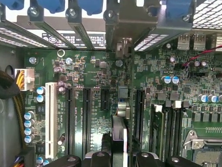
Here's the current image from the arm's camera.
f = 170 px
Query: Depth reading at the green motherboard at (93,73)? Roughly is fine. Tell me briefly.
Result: 20 cm from the camera.
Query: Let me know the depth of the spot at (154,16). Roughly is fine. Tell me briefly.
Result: I'd estimate 9 cm.
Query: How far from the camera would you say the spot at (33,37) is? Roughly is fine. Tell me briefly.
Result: It's 14 cm away.
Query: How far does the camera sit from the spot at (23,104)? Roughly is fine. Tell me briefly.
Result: The spot at (23,104) sits about 20 cm away.
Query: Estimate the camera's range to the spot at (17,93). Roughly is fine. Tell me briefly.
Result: Somewhere near 16 cm.
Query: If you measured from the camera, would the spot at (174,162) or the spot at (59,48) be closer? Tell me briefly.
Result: The spot at (174,162), I think.
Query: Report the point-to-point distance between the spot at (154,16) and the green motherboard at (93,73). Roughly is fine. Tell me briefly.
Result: My estimate is 12 cm.
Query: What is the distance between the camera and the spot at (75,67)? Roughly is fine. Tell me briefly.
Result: Somewhere near 20 cm.
